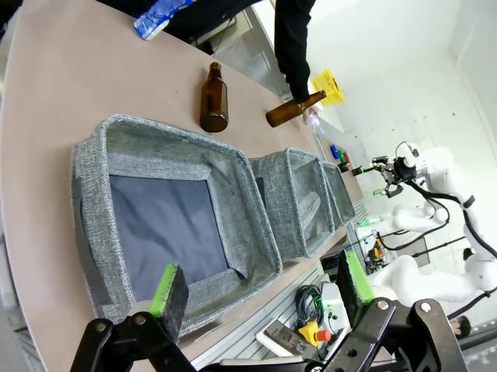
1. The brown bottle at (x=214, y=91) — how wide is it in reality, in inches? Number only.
1.9
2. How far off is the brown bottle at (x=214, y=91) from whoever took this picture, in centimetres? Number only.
53.3
